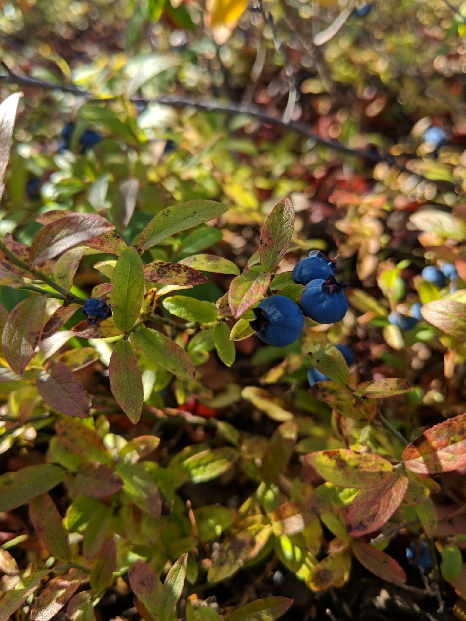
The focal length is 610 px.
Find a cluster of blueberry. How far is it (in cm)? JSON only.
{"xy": [312, 302], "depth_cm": 11.2}
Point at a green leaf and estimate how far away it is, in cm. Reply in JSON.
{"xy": [179, 220], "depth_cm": 12.3}
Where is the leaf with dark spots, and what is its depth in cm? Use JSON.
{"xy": [173, 274], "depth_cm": 11.9}
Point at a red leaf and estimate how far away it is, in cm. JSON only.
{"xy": [66, 235], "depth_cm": 11.0}
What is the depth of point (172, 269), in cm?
11.9
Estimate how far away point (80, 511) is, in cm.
13.9
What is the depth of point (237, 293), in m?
0.11
